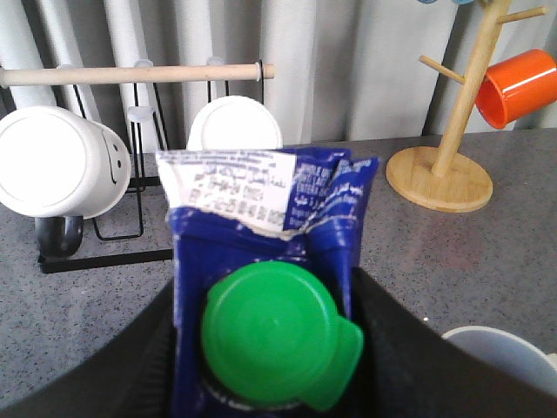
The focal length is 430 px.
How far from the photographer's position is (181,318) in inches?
3.60

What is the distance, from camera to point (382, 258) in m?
0.446

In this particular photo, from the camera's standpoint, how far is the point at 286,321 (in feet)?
0.289

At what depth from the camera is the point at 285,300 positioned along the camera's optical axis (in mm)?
90

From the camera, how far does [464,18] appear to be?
0.553 metres

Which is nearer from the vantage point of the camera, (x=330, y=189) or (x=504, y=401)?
(x=504, y=401)

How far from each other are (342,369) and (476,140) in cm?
62.1

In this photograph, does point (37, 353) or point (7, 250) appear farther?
point (7, 250)

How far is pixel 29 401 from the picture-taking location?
0.063 metres

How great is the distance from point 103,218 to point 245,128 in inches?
8.94

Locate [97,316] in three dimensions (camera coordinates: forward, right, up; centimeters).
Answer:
(37.9, -16.0, -11.2)

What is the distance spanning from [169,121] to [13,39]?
0.192 metres

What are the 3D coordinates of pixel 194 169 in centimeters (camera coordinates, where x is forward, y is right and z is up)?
(9.9, -2.0, 0.5)

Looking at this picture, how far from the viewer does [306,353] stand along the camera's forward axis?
8.6 cm

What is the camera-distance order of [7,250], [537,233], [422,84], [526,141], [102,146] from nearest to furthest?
[102,146] < [7,250] < [537,233] < [422,84] < [526,141]

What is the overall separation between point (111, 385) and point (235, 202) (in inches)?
1.82

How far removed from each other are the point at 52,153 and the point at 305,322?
30.0 centimetres

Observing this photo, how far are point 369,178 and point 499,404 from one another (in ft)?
0.182

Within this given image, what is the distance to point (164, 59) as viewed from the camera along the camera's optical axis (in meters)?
0.531

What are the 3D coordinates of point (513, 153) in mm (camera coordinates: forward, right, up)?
(607, 331, 51)

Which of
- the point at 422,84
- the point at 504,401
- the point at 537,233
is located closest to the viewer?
the point at 504,401

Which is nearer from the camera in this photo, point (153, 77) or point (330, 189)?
point (330, 189)

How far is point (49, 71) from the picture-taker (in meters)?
0.365
